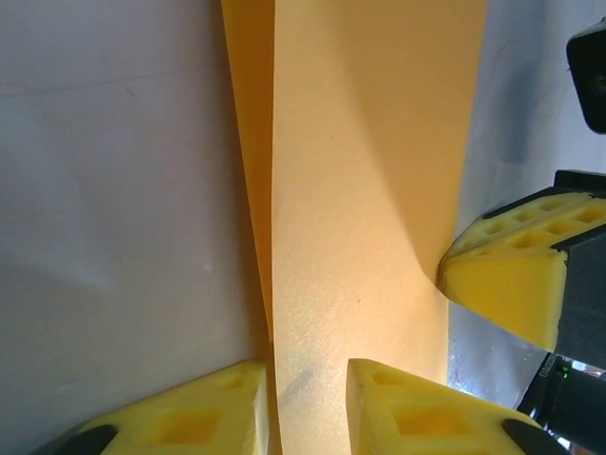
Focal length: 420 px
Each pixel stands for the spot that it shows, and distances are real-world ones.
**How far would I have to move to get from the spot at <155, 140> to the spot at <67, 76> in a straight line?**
1.5 centimetres

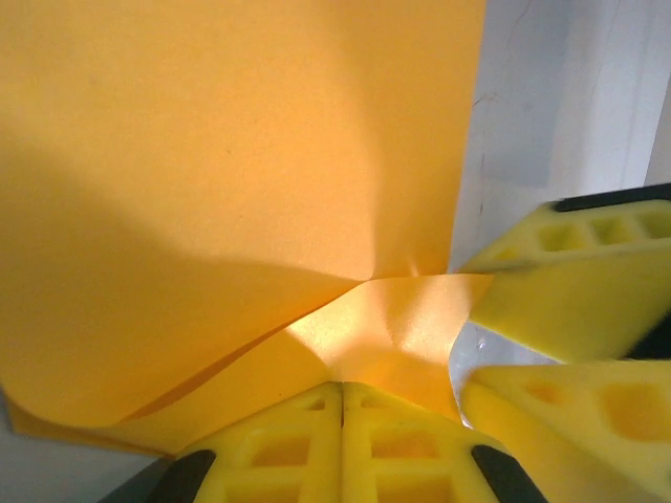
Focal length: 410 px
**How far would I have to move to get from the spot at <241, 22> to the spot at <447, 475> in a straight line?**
7.1 centimetres

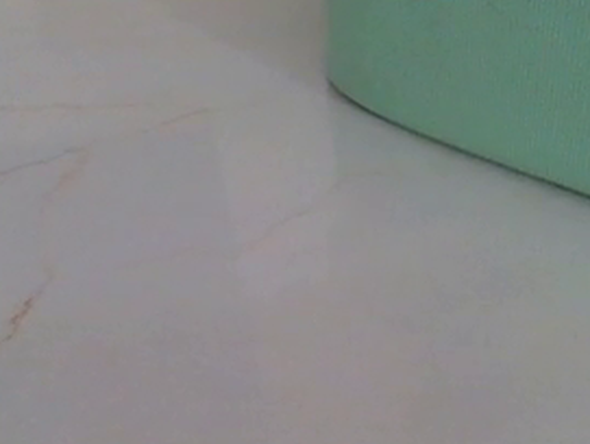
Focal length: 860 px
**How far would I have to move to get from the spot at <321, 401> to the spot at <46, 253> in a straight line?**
10.1 centimetres

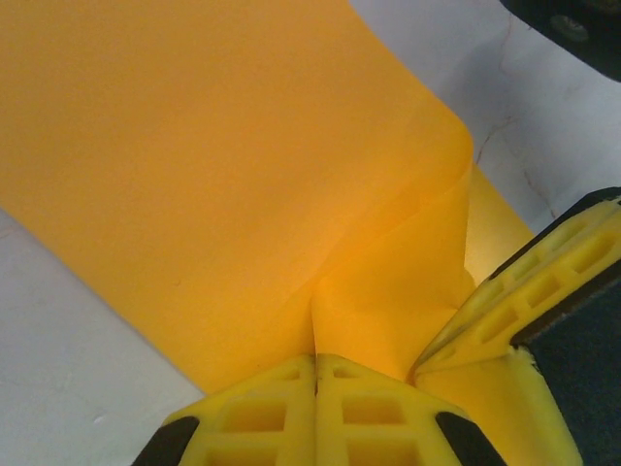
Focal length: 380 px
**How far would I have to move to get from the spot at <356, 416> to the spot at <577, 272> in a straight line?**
5.4 centimetres

